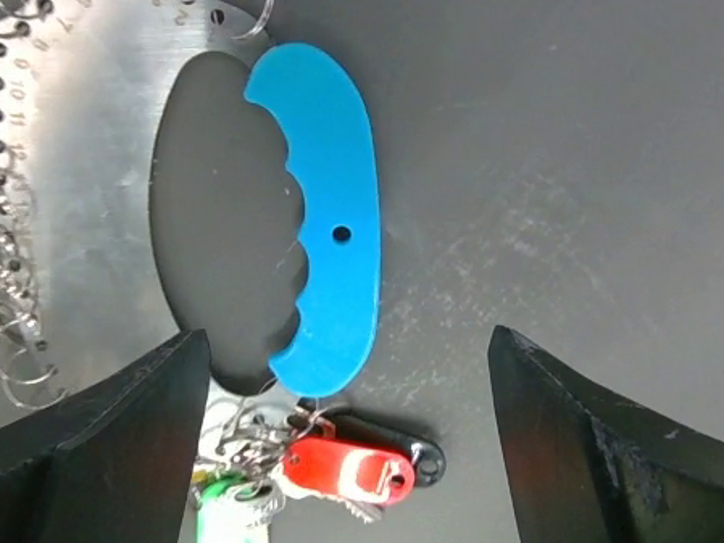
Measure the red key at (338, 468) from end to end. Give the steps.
Physical size ≈ 4.9 cm
Opposite edges: (285, 457), (412, 484)
Apparent size = √((412 − 285)² + (484 − 457)²) = 130 px
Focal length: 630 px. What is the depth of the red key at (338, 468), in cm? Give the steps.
Depth = focal length × physical size / apparent size = 630 × 4.9 / 130 = 23.7 cm
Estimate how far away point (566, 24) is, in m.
0.19
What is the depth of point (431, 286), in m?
0.22
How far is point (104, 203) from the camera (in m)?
0.20
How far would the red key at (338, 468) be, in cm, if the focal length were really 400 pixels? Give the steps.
Depth = focal length × physical size / apparent size = 400 × 4.9 / 130 = 15.1 cm
